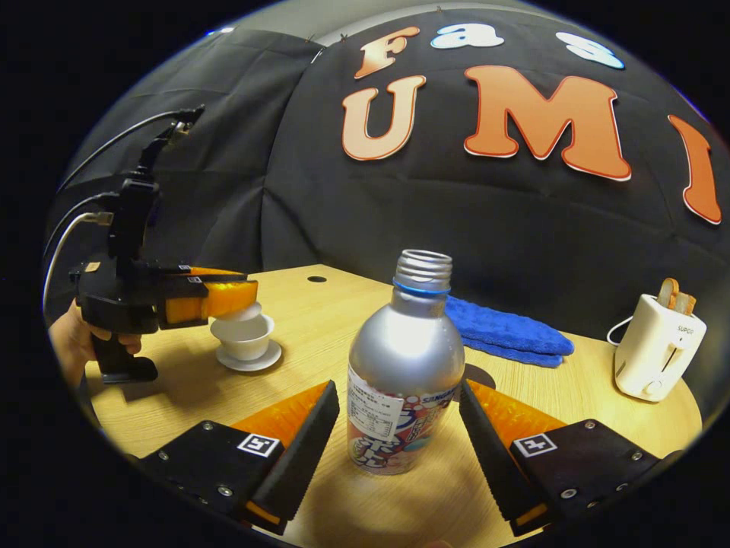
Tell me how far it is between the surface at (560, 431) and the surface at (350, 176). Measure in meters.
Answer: Looks like 0.653 m.
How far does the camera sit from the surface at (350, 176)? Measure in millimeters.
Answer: Its depth is about 585 mm.
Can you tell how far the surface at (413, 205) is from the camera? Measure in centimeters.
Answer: Around 51.6 cm.
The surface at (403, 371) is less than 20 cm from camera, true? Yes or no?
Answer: Yes
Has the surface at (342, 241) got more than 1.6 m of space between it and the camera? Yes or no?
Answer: No
